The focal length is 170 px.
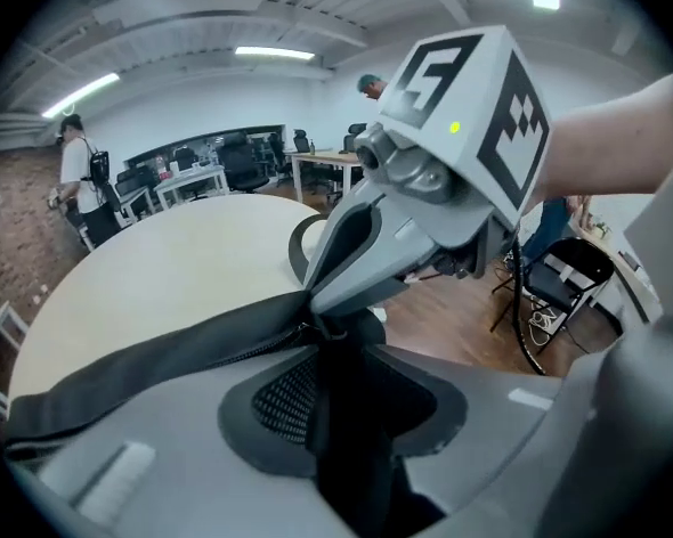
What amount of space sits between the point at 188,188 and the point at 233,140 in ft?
5.352

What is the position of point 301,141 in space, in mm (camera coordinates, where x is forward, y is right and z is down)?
(2644, -650, -2309)

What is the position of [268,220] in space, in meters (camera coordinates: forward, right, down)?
(0.376, -0.158, -0.112)

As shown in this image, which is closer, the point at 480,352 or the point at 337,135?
the point at 480,352

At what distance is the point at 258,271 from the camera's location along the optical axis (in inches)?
9.59

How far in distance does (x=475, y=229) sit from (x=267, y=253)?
0.911 ft

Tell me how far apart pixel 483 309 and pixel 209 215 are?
163.6cm

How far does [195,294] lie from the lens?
0.210 meters

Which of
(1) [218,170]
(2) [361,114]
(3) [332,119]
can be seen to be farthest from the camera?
(3) [332,119]

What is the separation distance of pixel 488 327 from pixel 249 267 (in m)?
1.408

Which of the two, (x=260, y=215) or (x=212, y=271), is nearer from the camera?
(x=212, y=271)

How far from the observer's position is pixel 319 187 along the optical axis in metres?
3.326

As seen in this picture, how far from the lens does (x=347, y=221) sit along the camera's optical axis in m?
0.144

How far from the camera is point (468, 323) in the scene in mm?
952

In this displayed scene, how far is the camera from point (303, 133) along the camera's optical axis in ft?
8.699

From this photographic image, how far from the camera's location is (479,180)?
0.097m

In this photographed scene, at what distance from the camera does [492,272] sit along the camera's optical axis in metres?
1.292

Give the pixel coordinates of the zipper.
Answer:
(262, 342)
